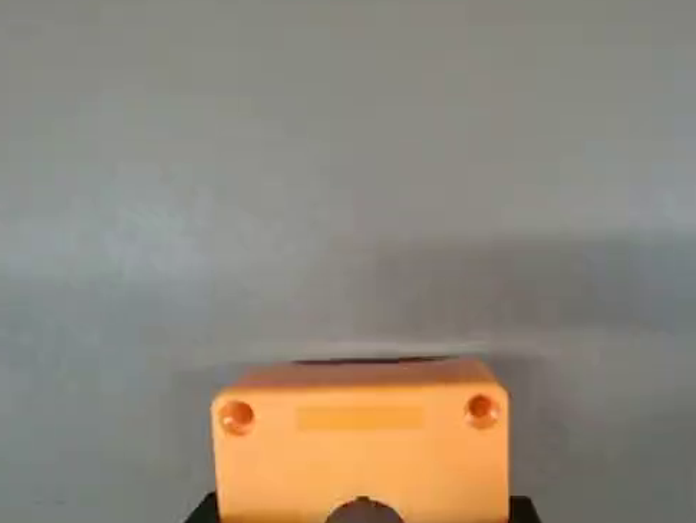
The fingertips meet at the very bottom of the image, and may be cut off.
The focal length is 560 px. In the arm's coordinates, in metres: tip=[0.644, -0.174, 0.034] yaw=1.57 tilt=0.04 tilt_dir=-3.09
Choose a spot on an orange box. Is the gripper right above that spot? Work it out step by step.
Orange box: at (365, 467)
Where the gripper would land: (372, 512)
Error right in the image: about 0.000 m
Error up in the image: about 0.021 m
Image right, in the arm's axes = (cos(yaw), sin(yaw)) = (cos(1.57), sin(1.57)) = (0.001, 1.000)
Image up, in the arm's axes = (-sin(yaw), cos(yaw)) = (-1.000, 0.001)
Move = error right * image right + error up * image up = 0.000 * (0.001, 1.000) + 0.021 * (-1.000, 0.001) = (-0.021, 0.000) m
Goal = tip + move = (0.644, -0.174) + (-0.021, 0.000) = (0.623, -0.174) m
Distance to move = sqrt((-0.021)^2 + 0.000^2) = 0.021 m
Lined up (within 0.02 m)? 0.021 >= 0.02, so no
